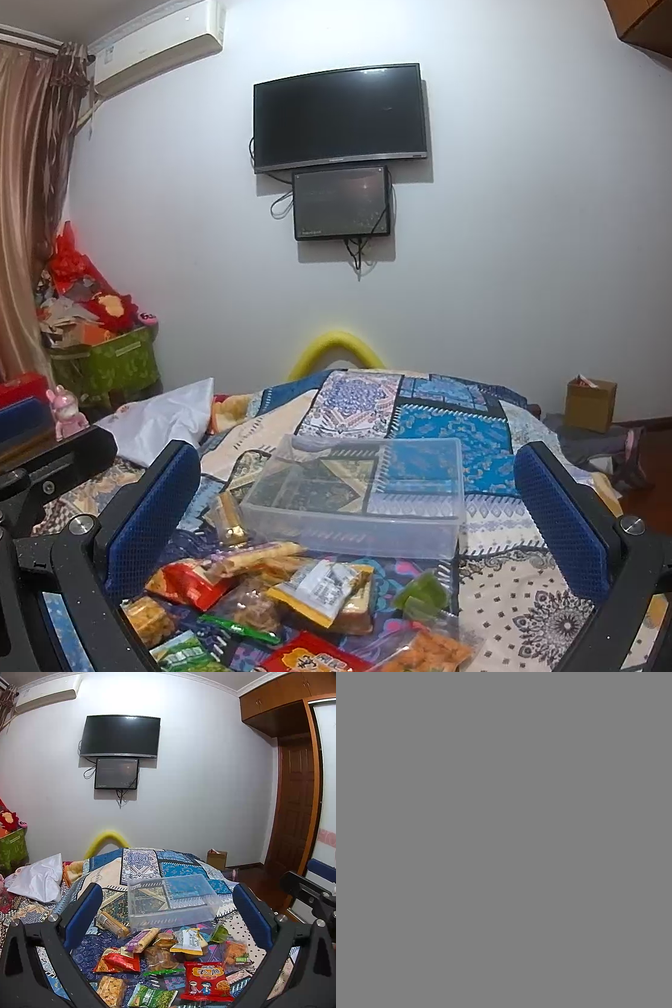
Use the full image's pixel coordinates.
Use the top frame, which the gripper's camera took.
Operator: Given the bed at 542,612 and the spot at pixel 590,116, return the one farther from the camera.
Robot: spot at pixel 590,116
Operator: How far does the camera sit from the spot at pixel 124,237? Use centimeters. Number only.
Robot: 175.1
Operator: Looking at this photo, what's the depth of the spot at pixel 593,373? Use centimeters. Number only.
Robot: 142.2
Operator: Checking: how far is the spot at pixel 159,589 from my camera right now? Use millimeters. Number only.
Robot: 309
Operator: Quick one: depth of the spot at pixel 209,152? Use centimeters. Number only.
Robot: 155.3
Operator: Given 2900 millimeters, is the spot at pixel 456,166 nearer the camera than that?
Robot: yes
